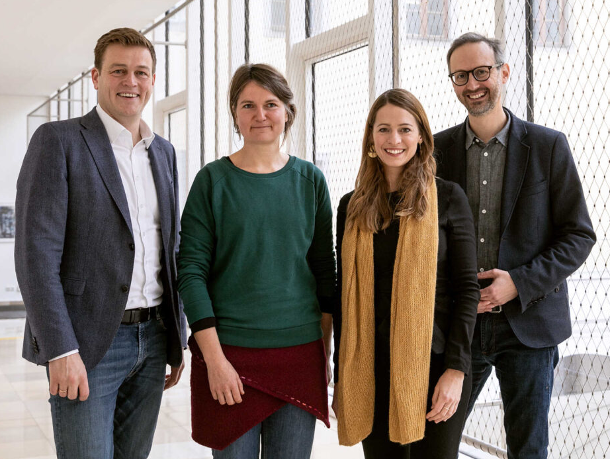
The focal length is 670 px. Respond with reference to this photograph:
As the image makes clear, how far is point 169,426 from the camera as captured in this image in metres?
4.13

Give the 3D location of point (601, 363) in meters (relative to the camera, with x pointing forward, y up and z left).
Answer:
(3.27, -0.66, -1.46)

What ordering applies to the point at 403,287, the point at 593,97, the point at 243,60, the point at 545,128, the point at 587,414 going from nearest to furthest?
the point at 403,287 → the point at 545,128 → the point at 593,97 → the point at 587,414 → the point at 243,60

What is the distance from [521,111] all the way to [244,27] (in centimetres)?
348

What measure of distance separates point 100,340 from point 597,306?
2462 mm

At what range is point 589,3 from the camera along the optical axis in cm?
300

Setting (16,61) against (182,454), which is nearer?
(182,454)

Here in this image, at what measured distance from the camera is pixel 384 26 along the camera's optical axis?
396cm

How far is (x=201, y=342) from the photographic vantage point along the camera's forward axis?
173 centimetres

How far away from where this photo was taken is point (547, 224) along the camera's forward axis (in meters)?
2.09

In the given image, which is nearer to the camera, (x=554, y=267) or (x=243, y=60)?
(x=554, y=267)

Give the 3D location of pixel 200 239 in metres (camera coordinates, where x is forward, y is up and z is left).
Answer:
(1.78, -0.03, 0.28)

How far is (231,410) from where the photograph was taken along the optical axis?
1.76 m

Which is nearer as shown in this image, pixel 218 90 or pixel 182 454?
pixel 182 454

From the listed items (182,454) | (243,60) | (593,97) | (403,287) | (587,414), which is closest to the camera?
(403,287)

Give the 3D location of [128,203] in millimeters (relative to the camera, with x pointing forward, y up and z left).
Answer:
(1876, 74, 496)

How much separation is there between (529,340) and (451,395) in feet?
1.46

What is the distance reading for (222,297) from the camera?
177cm

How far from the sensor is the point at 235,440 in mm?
1748

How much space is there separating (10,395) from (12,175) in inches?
294

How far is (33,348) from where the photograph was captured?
1.76 metres

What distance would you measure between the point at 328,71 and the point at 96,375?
3430mm

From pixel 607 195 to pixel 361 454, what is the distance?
1.79m
